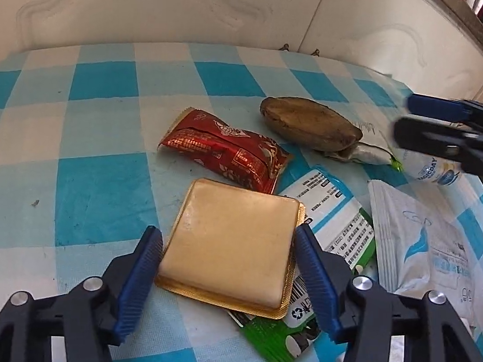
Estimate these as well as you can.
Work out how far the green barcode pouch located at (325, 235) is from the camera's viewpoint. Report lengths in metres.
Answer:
0.137 m.
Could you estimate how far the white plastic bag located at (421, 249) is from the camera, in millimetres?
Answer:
132 mm.
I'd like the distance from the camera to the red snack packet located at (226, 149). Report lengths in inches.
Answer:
6.1 in.
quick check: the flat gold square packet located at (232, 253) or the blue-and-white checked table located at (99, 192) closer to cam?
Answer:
The flat gold square packet.
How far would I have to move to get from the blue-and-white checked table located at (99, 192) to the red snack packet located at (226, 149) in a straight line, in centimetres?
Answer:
7.6 cm.
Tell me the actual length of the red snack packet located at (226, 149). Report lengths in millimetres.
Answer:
76 mm.
